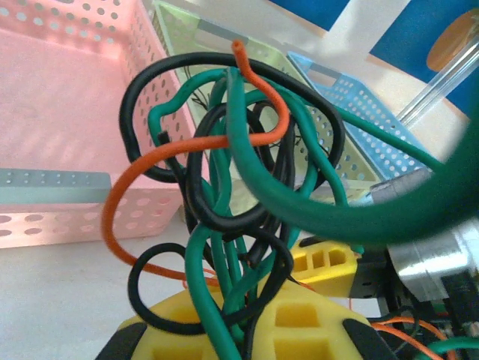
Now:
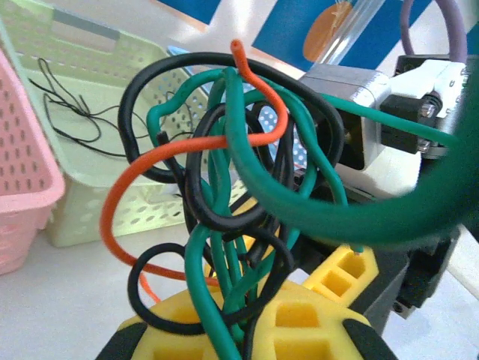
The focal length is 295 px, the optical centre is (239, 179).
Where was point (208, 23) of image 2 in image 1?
[328, 30]
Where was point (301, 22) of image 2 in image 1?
[432, 28]
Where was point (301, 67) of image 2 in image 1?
[423, 77]
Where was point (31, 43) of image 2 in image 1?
[178, 48]
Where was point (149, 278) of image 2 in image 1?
hidden
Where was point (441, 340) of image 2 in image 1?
out of view
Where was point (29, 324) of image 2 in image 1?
[164, 280]
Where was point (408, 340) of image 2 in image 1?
out of view
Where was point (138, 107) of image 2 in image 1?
hidden
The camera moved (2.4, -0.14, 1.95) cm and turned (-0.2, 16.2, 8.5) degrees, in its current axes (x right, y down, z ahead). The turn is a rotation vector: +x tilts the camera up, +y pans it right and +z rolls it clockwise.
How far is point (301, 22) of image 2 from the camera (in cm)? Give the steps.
Match in image 1: (432, 28)
Lens distortion: small
Corrected for the turn = (432, 28) rotated by (0.2, -16.2, -8.5) degrees = (309, 26)
Disparity in x = 309 - 301 = 8 px, too small to triangulate
Estimated depth: about 67.8 cm
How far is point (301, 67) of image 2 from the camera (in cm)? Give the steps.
Match in image 1: (423, 77)
Lens distortion: small
Corrected for the turn = (423, 77) rotated by (0.2, -16.2, -8.5) degrees = (308, 70)
Disparity in x = 308 - 301 = 7 px, too small to triangulate
Estimated depth: about 79.6 cm
